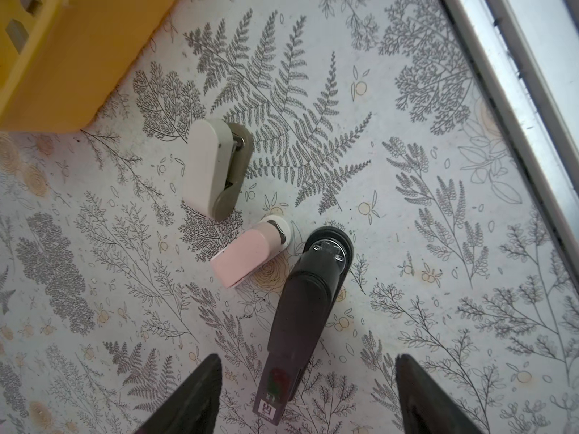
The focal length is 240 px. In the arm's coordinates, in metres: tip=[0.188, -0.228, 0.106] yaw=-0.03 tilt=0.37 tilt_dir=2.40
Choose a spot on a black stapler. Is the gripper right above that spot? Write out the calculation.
Black stapler: pixel (304, 300)
Going straight down, the gripper lands at: (328, 313)
Gap right in the image ≈ -0.012 m
Gap up in the image ≈ 0.007 m
Image right, in the arm's axes = (cos(yaw), sin(yaw)) = (cos(-0.03), sin(-0.03)) = (1.000, -0.030)
Image up, in the arm's axes = (-sin(yaw), cos(yaw)) = (0.030, 1.000)
Move = gap right × image right + gap up × image up = -0.012 × (1.000, -0.030) + 0.007 × (0.030, 1.000) = (-0.012, 0.007) m
New position = tip + move = (0.188, -0.228) + (-0.012, 0.007) = (0.176, -0.221) m
Distance to move = √((-0.012)² + 0.007²) = 0.014 m
Lined up (within 0.02 m)? 0.014 < 0.02, so yes
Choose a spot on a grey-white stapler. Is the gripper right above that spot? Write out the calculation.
Grey-white stapler: pixel (214, 165)
Going straight down, the gripper lands at: (328, 313)
Gap right in the image ≈ -0.078 m
Gap up in the image ≈ 0.073 m
Image right, in the arm's axes = (cos(yaw), sin(yaw)) = (cos(-0.03), sin(-0.03)) = (1.000, -0.030)
Image up, in the arm's axes = (-sin(yaw), cos(yaw)) = (0.030, 1.000)
Move = gap right × image right + gap up × image up = -0.078 × (1.000, -0.030) + 0.073 × (0.030, 1.000) = (-0.076, 0.075) m
New position = tip + move = (0.188, -0.228) + (-0.076, 0.075) = (0.112, -0.153) m
Distance to move = √((-0.076)² + 0.075²) = 0.107 m
Lined up (within 0.02 m)? 0.107 ≥ 0.02, so no
